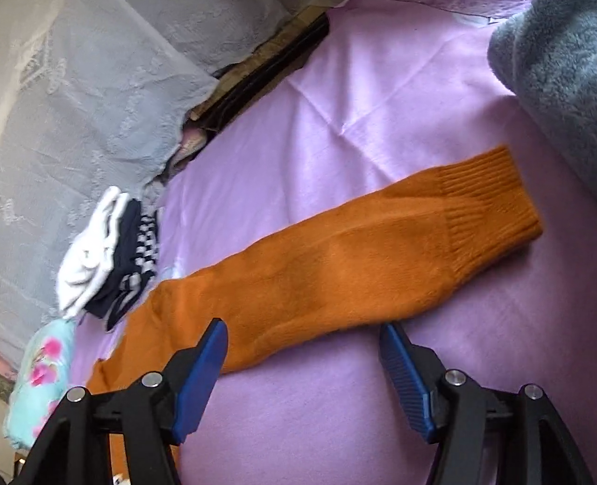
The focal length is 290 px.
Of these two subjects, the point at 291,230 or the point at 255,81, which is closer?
the point at 291,230

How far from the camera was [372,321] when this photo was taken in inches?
4.33

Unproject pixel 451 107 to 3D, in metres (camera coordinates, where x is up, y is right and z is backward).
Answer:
(0.095, 0.106, -0.164)

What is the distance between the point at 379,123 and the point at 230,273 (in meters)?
0.170

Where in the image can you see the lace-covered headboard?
[75,97]

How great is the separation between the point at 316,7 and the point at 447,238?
696 mm

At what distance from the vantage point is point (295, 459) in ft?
0.330

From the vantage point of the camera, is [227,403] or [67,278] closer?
[227,403]

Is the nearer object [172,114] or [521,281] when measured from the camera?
[521,281]

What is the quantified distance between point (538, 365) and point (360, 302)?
7.7cm

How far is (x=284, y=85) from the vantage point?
0.419 meters

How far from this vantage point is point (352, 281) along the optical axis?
12.5 cm

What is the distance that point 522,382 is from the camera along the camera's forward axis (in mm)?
63

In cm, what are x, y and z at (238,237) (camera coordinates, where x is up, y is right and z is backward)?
(0.5, -5.7, -26.9)

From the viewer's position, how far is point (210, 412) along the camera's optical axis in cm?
15.4

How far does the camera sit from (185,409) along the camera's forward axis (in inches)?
2.65

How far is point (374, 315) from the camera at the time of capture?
0.109 meters

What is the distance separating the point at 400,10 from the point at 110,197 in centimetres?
58.5
